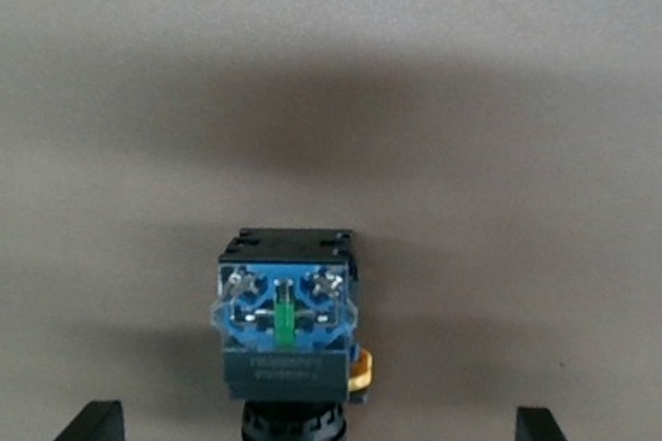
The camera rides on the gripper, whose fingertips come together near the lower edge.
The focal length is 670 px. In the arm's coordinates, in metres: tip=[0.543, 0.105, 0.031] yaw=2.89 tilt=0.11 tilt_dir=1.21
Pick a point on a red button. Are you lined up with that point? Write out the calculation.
Red button: at (288, 348)
Spot straight below the gripper: (327, 408)
Offset right in the image ~ -0.010 m
Offset up in the image ~ 0.017 m
Image right, in the arm's axes = (cos(yaw), sin(yaw)) = (cos(2.89), sin(2.89)) = (-0.969, 0.249)
Image up, in the arm's axes = (-sin(yaw), cos(yaw)) = (-0.249, -0.969)
Move = offset right * image right + offset up * image up = -0.010 * (-0.969, 0.249) + 0.017 * (-0.249, -0.969) = (0.005, -0.019) m
New position = tip + move = (0.543, 0.105) + (0.005, -0.019) = (0.548, 0.086) m
Distance to move = sqrt(0.005**2 + (-0.019)**2) = 0.01965 m
Lined up (within 0.02 m)? 0.01965 < 0.02, so yes
